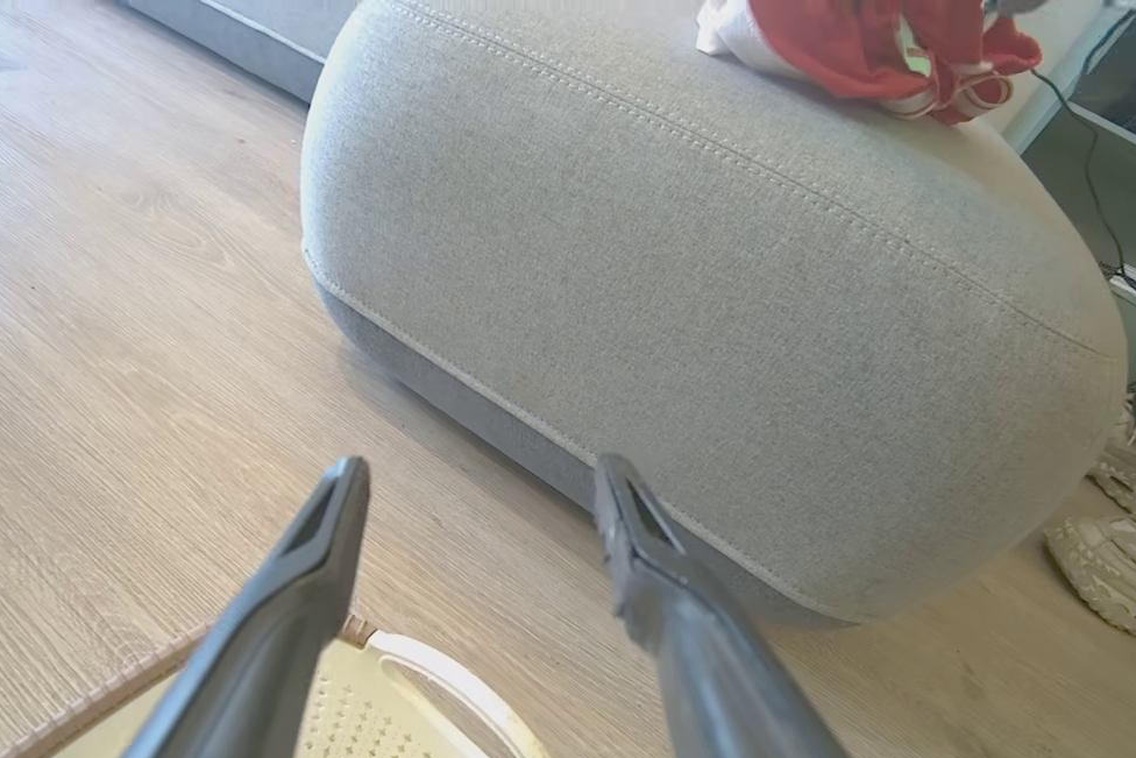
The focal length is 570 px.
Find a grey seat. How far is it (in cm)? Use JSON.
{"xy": [691, 292], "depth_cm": 33.1}
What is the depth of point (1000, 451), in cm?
29.3
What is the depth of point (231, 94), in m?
0.946
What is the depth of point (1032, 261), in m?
0.283
